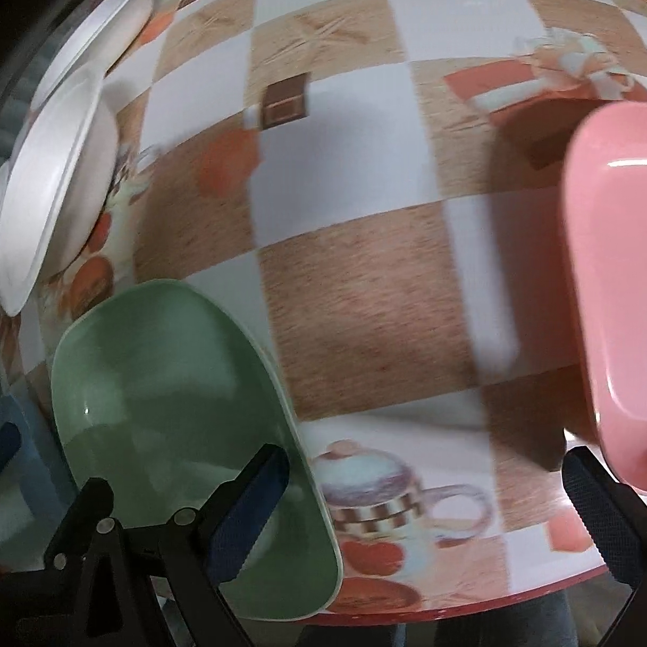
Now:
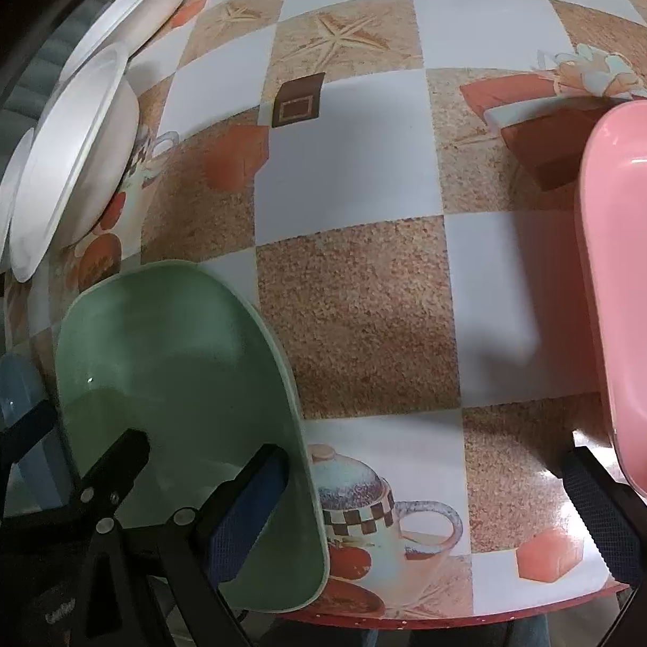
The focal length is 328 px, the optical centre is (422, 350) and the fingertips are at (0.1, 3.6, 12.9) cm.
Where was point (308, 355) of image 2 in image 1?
[321, 352]
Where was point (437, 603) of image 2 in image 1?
[473, 587]
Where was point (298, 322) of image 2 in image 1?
[309, 320]
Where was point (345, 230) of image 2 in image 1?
[348, 223]
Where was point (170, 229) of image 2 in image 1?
[165, 242]
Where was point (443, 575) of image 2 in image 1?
[477, 558]
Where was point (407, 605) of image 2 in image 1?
[445, 593]
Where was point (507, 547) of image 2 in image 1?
[538, 521]
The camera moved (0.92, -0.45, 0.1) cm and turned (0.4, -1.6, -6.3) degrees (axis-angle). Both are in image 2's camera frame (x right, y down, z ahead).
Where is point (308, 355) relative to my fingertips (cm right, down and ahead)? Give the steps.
In image 1: (321, 352)
Lens distortion: too large to triangulate
Depth by eye ≈ 11.8 cm
Right of the camera ≈ -4.3 cm
Down from the camera ≈ 0.2 cm
Offset = (right, down, depth) − fingertips = (-4.3, 0.2, 11.8) − (0.1, 3.6, 12.9) = (-4.4, -3.4, -1.1) cm
Between the fingers? no
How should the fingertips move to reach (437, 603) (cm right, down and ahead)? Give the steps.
In image 1: (473, 587)
Lens distortion: too large to triangulate
Depth by eye ≈ 13.2 cm
Right of the camera ≈ 0.8 cm
Down from the camera ≈ 13.0 cm
Offset = (right, down, depth) − fingertips = (0.8, 13.0, 13.2) − (0.1, 3.6, 12.9) = (0.7, 9.4, 0.3) cm
Between the fingers? no
